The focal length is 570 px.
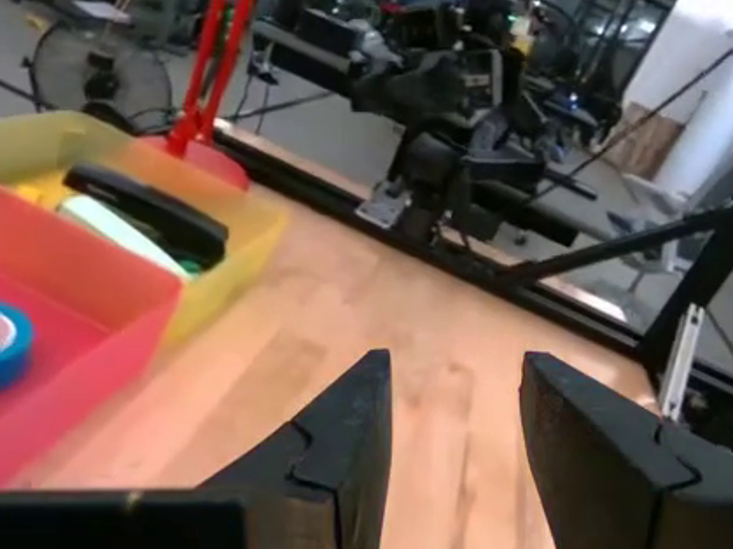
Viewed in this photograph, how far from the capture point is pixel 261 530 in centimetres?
4.0

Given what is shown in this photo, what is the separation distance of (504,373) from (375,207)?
31.9cm

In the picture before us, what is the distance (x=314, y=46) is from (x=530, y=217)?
0.517 metres

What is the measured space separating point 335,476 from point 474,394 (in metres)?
0.500

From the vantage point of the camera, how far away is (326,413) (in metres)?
0.079

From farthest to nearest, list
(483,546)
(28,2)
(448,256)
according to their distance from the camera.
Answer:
(28,2) > (448,256) > (483,546)

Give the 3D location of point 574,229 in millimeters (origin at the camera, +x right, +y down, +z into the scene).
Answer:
(386, -83, 1028)

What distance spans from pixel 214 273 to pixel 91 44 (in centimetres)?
243.8

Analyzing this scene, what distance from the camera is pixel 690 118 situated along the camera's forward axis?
3.984 m

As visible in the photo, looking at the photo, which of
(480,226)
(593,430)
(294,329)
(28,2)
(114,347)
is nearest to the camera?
(593,430)

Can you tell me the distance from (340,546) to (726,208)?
0.733 meters

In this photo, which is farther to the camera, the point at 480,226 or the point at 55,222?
the point at 480,226

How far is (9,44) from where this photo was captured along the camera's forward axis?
328.6cm

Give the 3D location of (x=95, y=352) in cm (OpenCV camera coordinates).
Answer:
(-14.8, 4.3, 31.9)

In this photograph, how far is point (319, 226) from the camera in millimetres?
740

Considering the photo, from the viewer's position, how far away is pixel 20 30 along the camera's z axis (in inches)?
140.15

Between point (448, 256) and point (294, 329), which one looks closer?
point (294, 329)

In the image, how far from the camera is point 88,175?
50.7cm

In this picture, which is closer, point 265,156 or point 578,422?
point 578,422

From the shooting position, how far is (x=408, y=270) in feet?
2.392

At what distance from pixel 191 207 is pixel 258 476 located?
0.520 meters

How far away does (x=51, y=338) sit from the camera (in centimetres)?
41.0

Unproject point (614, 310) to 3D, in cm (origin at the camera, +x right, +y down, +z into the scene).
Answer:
(36.6, 5.3, 81.3)
